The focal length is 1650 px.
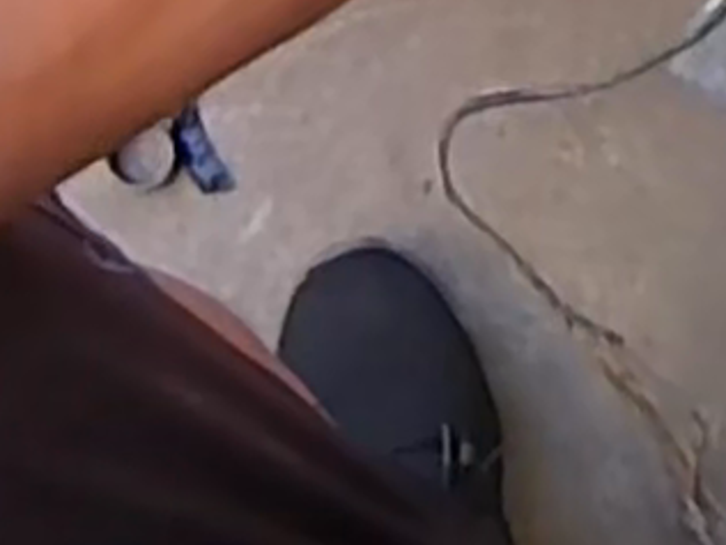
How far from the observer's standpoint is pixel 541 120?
2.530 ft

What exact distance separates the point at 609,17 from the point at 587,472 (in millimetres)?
212

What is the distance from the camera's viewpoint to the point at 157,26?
10.34 inches

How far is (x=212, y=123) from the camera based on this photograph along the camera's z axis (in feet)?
2.621

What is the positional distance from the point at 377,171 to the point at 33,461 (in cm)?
45.4

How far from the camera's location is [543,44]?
0.772 m

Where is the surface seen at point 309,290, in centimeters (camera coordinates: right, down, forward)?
(-2.4, 0.8, 76.0)

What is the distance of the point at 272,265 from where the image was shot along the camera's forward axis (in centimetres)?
79.1

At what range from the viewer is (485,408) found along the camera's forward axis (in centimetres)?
73.6

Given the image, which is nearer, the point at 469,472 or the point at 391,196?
the point at 469,472

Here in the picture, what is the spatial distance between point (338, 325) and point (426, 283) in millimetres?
44

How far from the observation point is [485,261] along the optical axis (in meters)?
0.773

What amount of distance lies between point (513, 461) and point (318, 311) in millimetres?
117

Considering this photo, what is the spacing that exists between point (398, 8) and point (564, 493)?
0.240 meters

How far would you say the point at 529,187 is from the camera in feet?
2.522

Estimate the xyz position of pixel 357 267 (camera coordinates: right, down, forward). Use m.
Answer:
(-0.002, -0.002, 0.755)

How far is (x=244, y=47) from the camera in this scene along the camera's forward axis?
28.0 centimetres

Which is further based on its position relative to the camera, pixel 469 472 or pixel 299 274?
pixel 299 274

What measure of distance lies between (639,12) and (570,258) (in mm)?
119

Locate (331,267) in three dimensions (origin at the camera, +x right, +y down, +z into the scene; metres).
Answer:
(-0.013, -0.002, 0.758)
